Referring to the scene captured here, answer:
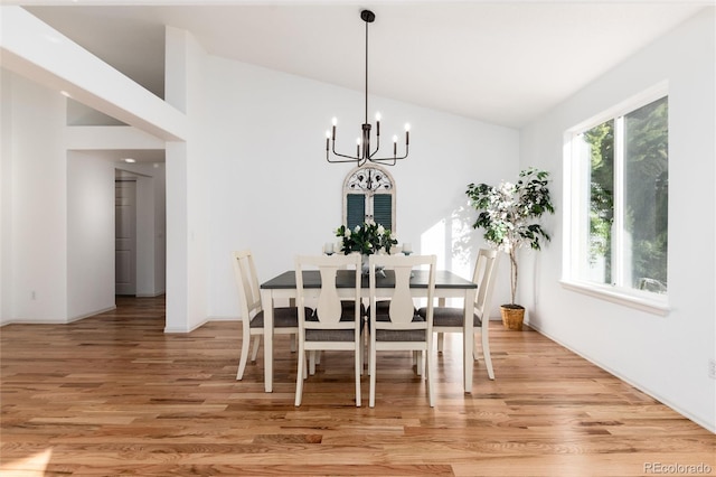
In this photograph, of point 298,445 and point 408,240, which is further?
point 408,240

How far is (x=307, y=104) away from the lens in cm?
553

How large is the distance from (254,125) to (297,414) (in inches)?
158

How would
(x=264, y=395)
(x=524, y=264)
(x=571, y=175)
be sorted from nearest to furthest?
(x=264, y=395) < (x=571, y=175) < (x=524, y=264)

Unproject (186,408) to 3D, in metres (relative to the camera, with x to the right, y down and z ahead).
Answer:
(-1.12, 1.10, 2.74)

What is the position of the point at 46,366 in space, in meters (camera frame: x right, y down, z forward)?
(-2.66, 1.09, 3.59)

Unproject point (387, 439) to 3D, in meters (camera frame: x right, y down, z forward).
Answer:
(0.16, 1.11, 2.33)

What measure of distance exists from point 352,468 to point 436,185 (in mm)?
4092

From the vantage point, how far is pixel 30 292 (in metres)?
5.30

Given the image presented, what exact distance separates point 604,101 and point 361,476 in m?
3.53

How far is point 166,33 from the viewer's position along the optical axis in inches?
189

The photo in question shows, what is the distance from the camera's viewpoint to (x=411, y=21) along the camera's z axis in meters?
3.58

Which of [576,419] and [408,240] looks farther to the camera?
[408,240]

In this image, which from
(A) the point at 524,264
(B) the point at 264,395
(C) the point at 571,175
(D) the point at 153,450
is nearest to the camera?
(D) the point at 153,450

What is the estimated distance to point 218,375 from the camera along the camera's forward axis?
337 cm

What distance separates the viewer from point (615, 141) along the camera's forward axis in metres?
3.59

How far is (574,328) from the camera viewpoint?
4.08 m

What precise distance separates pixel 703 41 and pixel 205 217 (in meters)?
5.04

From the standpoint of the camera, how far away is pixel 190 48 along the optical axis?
4930mm

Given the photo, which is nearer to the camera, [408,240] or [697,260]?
[697,260]

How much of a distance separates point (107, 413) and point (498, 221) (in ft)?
13.5

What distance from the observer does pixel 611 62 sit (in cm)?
340

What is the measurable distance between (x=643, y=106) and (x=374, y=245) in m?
2.34
